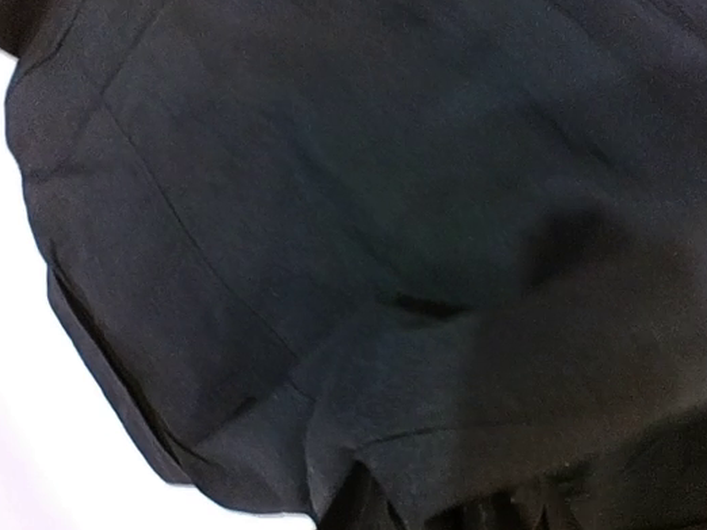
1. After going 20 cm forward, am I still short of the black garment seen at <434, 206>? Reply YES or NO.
NO
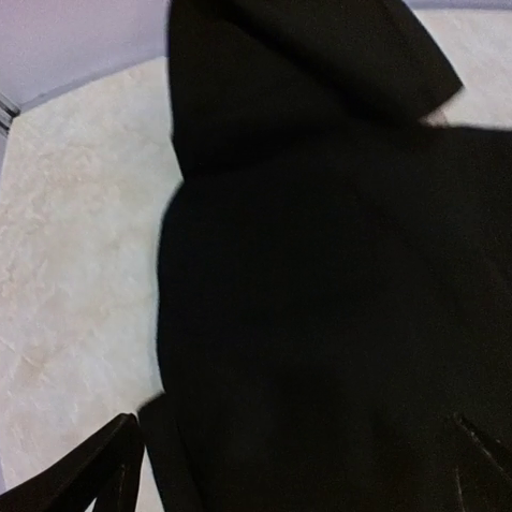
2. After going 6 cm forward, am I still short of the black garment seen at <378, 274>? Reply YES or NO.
YES
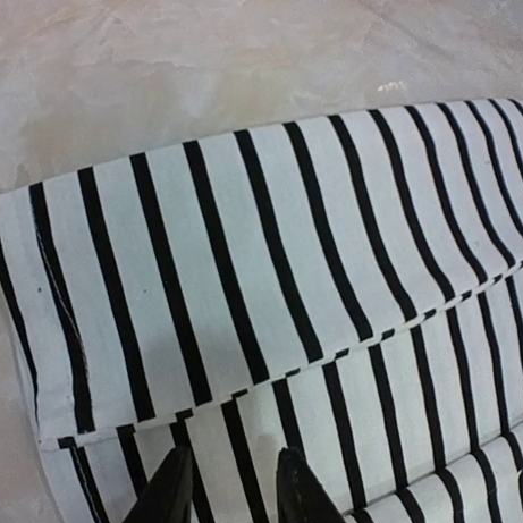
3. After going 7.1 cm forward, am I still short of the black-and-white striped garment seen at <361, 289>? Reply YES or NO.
NO
